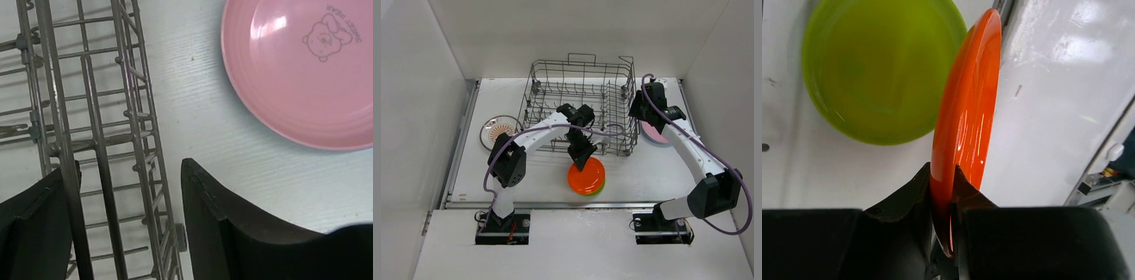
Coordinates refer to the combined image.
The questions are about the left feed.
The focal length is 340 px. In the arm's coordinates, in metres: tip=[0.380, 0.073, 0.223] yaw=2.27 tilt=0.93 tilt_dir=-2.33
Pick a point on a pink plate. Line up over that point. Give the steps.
Pink plate: pixel (321, 29)
Spot straight below the gripper: (169, 150)
Error right in the picture ~ 0.146 m
Error up in the picture ~ 0.112 m
Picture right, in the arm's axes = (cos(yaw), sin(yaw)) = (cos(2.27), sin(2.27)) = (-0.644, 0.765)
Picture up, in the arm's axes = (-sin(yaw), cos(yaw)) = (-0.765, -0.644)
Move = error right * picture right + error up * picture up = 0.146 * (-0.644, 0.765) + 0.112 * (-0.765, -0.644) = (-0.180, 0.040) m
Target = tip + move = (0.380, 0.073) + (-0.180, 0.040) = (0.200, 0.113) m
Length of the move = sqrt((-0.180)**2 + 0.040**2) = 0.184 m
Lined up before the move (within 0.02 m)? 0.184 >= 0.02, so no
